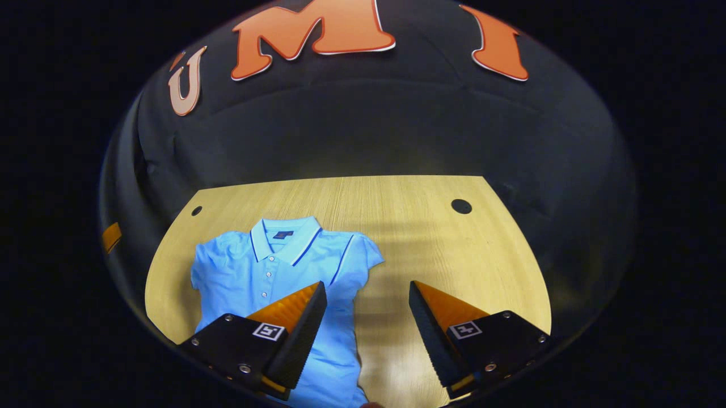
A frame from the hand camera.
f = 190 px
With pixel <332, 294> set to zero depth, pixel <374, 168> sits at 21.2 centimetres.
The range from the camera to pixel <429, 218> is 35.7 centimetres.
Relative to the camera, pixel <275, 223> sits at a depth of 37.2 centimetres.
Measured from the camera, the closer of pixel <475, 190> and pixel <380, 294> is pixel <380, 294>.
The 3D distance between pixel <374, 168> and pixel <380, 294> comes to 33.8 centimetres.
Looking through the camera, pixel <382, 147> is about 39.5 centimetres away.
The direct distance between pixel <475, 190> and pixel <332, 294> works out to 43.2 centimetres.
